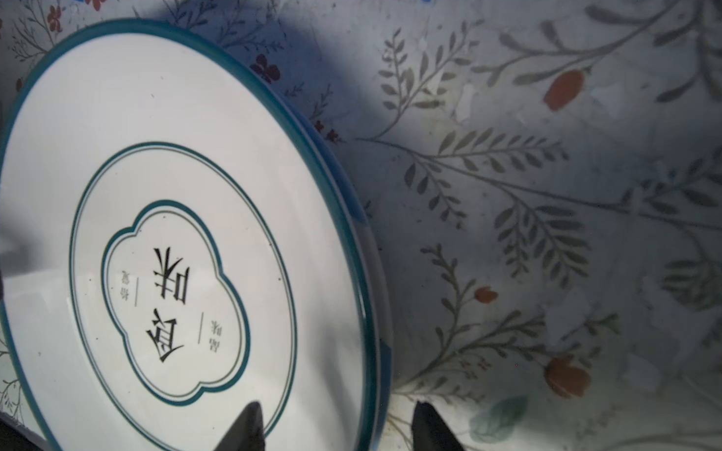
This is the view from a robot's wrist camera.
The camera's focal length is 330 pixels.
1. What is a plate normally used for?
Serving or holding food
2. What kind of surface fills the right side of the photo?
It is a pale cloth or covering printed with leafy sprigs and small orange-brown shapes.
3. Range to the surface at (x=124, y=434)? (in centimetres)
15.4
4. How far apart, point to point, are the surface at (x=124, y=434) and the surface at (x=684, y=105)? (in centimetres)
24.4
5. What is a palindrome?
A palindrome is a word or phrase that reads the same forwards and backwards, such as "level".
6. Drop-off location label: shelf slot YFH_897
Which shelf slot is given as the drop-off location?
YFH_897
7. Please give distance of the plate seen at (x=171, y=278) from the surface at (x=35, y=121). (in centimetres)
8.4
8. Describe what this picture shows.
A round white item with a teal rim and dark characters in its centre is next to a leafy patterned surface, with dark gripper tips at the bottom edge.
